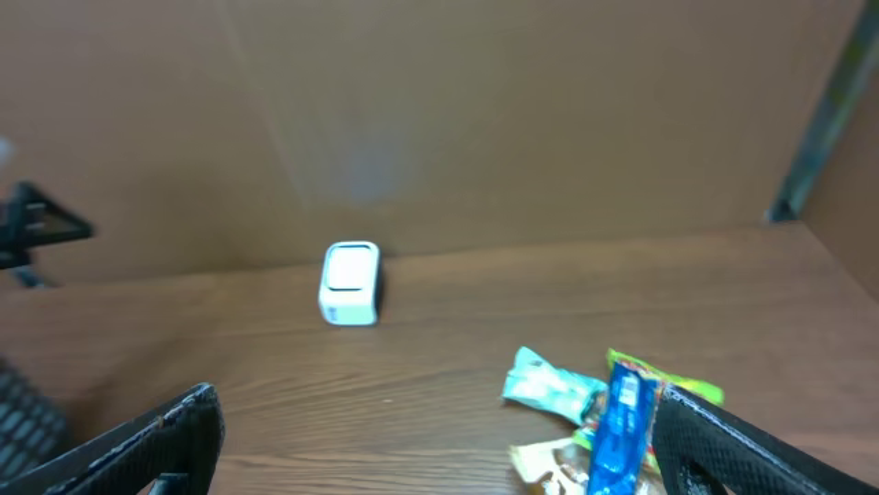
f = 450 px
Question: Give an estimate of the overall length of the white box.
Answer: approx. 14.2 cm

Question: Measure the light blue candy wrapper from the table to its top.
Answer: approx. 4.6 cm

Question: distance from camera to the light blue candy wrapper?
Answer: approx. 58.6 cm

